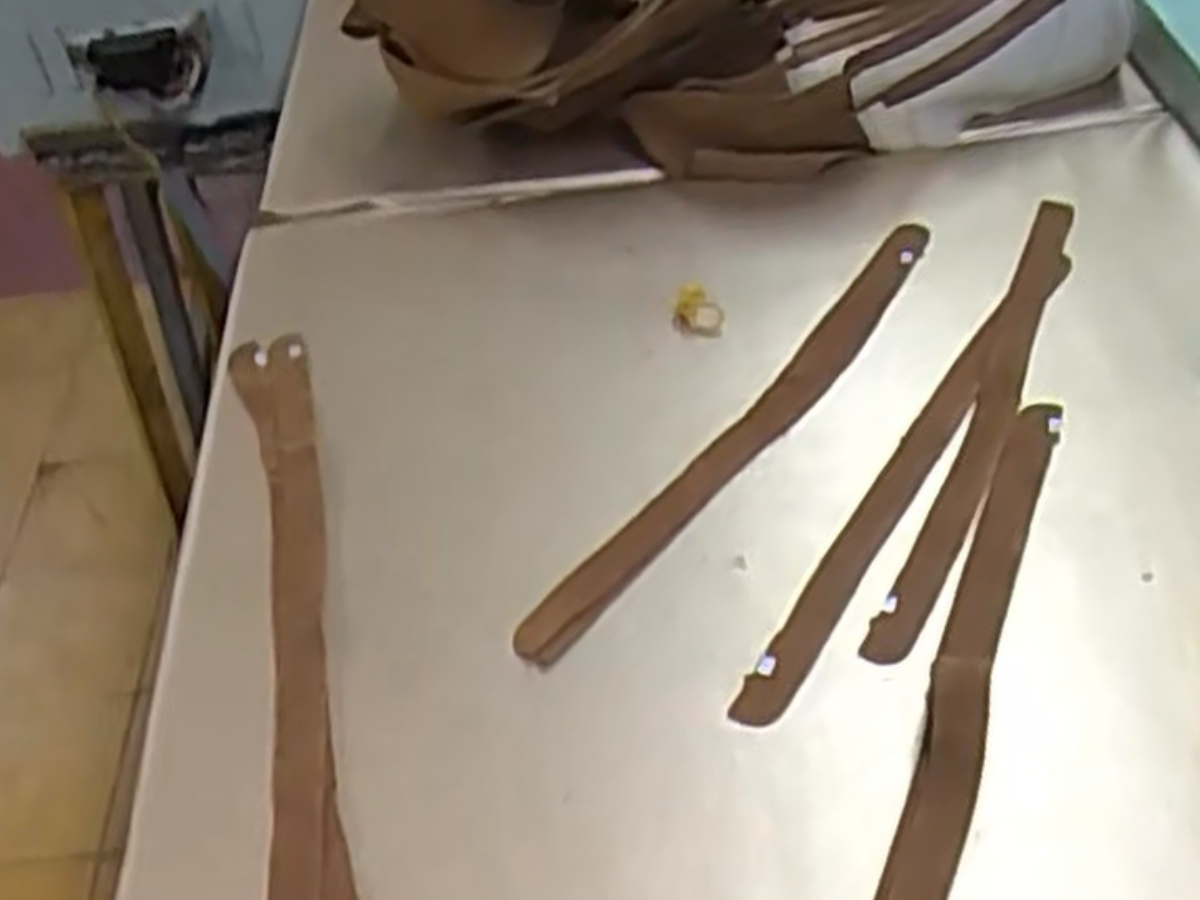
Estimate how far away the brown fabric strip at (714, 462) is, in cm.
58.1
